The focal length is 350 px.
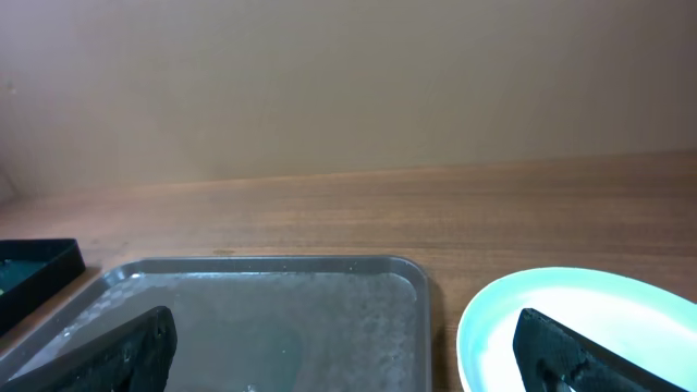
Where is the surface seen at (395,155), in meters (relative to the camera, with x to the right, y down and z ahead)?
(0.085, -0.066, 0.596)

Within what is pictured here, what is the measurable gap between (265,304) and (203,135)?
0.417 meters

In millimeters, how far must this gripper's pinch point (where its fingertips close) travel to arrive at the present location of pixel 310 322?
252

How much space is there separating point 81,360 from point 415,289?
0.312 metres

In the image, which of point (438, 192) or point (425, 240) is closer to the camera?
point (425, 240)

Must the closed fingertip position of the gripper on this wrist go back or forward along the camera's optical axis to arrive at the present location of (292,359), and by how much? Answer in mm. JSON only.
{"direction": "forward", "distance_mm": 201}

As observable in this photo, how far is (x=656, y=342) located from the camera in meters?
0.251

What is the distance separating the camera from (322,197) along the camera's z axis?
560 mm

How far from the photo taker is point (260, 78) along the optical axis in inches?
22.85

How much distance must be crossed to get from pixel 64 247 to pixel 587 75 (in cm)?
75.4

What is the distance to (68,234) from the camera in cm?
60.4

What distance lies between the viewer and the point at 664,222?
14.61 inches

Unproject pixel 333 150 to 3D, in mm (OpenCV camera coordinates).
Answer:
(-20, -76, 618)

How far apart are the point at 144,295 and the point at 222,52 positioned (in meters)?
0.387

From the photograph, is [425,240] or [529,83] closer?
[425,240]

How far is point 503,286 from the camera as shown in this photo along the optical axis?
0.297 metres

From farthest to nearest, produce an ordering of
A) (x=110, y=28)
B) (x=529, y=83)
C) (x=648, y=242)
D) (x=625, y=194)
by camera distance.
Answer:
1. (x=110, y=28)
2. (x=529, y=83)
3. (x=625, y=194)
4. (x=648, y=242)

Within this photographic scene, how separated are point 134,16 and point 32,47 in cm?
24.5

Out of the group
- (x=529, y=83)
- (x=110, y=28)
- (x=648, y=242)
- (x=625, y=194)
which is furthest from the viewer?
(x=110, y=28)

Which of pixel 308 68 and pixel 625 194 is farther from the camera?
pixel 308 68

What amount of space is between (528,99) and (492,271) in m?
0.289

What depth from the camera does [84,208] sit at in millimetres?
701

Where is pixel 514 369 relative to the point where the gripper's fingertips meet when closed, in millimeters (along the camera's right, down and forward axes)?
(121, 90, 156)

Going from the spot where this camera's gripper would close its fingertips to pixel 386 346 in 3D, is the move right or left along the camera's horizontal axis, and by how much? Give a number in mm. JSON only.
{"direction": "right", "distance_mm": 34}

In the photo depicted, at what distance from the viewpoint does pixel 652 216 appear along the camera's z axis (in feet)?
1.258

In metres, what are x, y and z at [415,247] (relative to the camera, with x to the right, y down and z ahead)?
(0.081, 0.061, 0.409)

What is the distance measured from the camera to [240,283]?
0.399m
